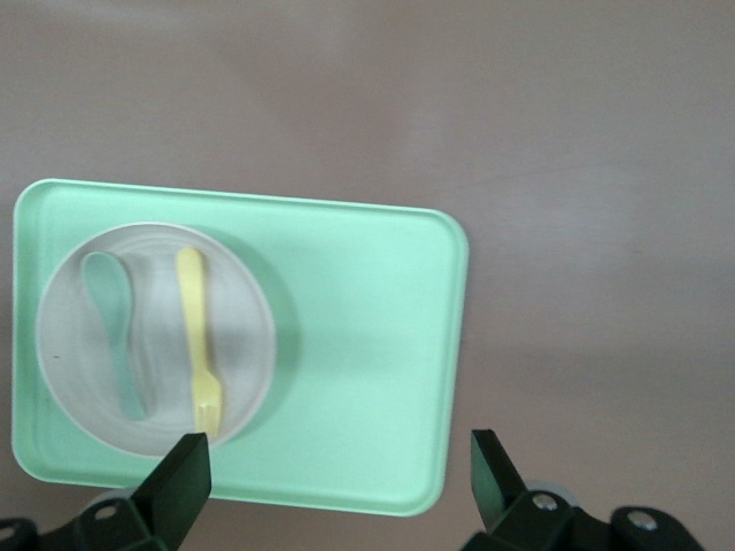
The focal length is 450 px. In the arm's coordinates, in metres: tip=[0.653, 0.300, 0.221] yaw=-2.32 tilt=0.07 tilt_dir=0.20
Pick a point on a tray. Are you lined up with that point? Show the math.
Tray: pixel (361, 281)
Where the gripper would land: (368, 328)
Error right in the image ≈ -0.006 m
Error up in the image ≈ 0.039 m
Image right, in the arm's axes = (cos(yaw), sin(yaw)) = (cos(-2.32), sin(-2.32)) = (-0.681, -0.732)
Image up, in the arm's axes = (-sin(yaw), cos(yaw)) = (0.732, -0.681)
Move = error right × image right + error up × image up = -0.006 × (-0.681, -0.732) + 0.039 × (0.732, -0.681) = (0.033, -0.022) m
New position = tip + move = (0.653, 0.300) + (0.033, -0.022) = (0.686, 0.278) m
Length of the move = √(0.033² + (-0.022)²) = 0.040 m
Lined up (within 0.02 m)? 0.040 ≥ 0.02, so no
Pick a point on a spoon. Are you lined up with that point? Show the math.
Spoon: pixel (106, 276)
Where the gripper would land: (368, 328)
Error right in the image ≈ -0.215 m
Error up in the image ≈ 0.048 m
Image right, in the arm's axes = (cos(yaw), sin(yaw)) = (cos(-2.32), sin(-2.32)) = (-0.681, -0.732)
Image up, in the arm's axes = (-sin(yaw), cos(yaw)) = (0.732, -0.681)
Move = error right × image right + error up × image up = -0.215 × (-0.681, -0.732) + 0.048 × (0.732, -0.681) = (0.182, 0.125) m
New position = tip + move = (0.653, 0.300) + (0.182, 0.125) = (0.835, 0.425) m
Length of the move = √(0.182² + 0.125²) = 0.221 m
Lined up (within 0.02 m)? 0.221 ≥ 0.02, so no
